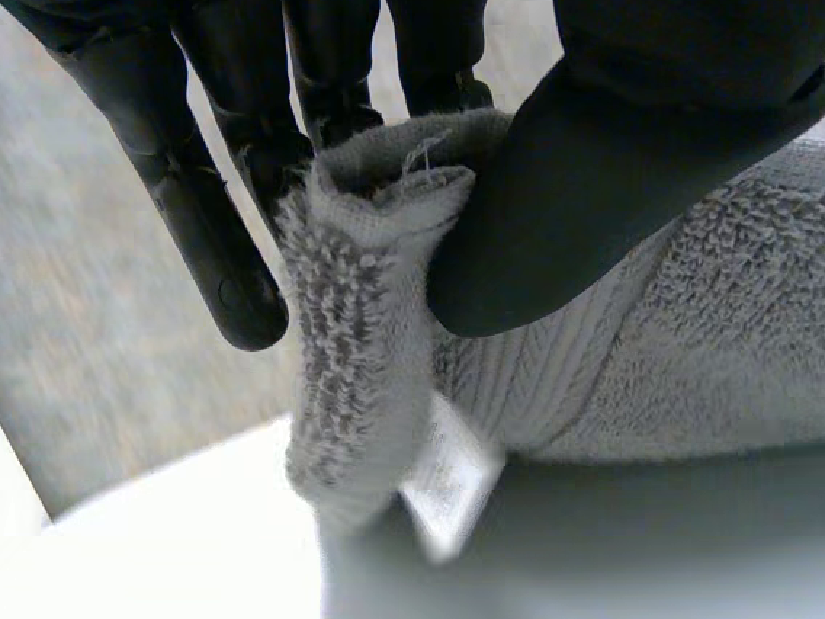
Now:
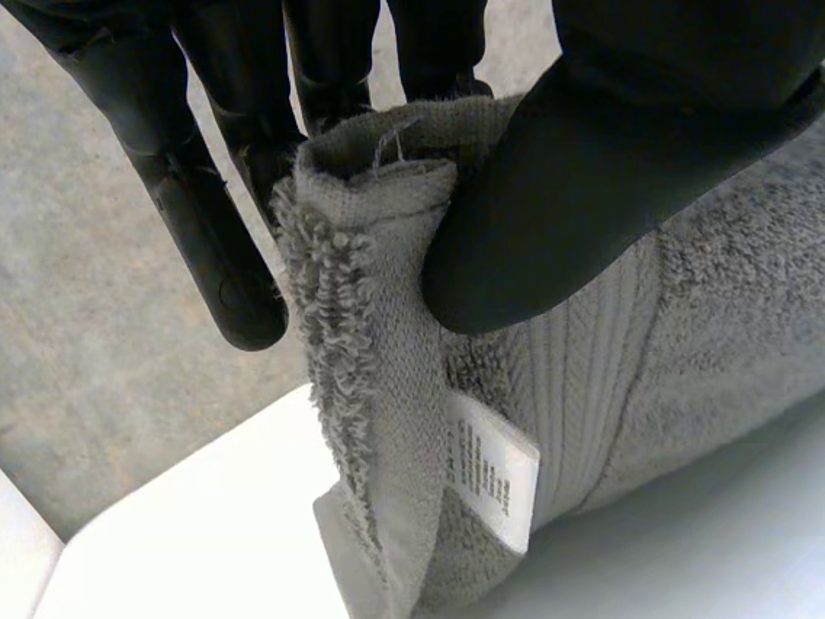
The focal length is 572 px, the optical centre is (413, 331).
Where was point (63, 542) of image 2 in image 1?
[50, 518]
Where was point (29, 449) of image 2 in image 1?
[36, 409]
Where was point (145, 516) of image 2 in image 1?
[136, 510]
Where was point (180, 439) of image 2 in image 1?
[201, 428]
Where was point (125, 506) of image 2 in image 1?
[124, 493]
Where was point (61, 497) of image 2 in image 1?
[60, 469]
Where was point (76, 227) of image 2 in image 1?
[126, 170]
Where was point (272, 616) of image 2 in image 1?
out of view
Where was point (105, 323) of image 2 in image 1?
[139, 282]
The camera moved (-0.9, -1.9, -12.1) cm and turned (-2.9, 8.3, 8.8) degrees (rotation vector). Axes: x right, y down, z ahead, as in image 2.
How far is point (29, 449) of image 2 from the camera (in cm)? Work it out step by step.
Same point in image 1: (36, 409)
Lens distortion: small
Without the rotation = (36, 409) rotated by (2.9, -8.3, -8.8) degrees = (-75, 456)
Parallax in x = -75 - 29 = -104 px
Pixels from centre = -75 - 413 = -488 px
Depth = (focal length × move right - pixels from centre × move ahead) / parallax = (572 × (-0.9) - (-488) × (-12.1)) / (-104) = (-514.8 - 5904.8) / (-104) = -6419.6 / (-104) = 61.7 cm
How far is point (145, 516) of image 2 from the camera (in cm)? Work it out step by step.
Same point in image 1: (136, 510)
Lens distortion: small
Without the rotation = (136, 510) rotated by (2.9, -8.3, -8.8) degrees = (63, 541)
Parallax in x = 63 - 145 = -82 px
Pixels from centre = 63 - 413 = -350 px
Depth = (focal length × move right - pixels from centre × move ahead) / parallax = (572 × (-0.9) - (-350) × (-12.1)) / (-82) = (-514.8 - 4235) / (-82) = -4749.8 / (-82) = 57.9 cm
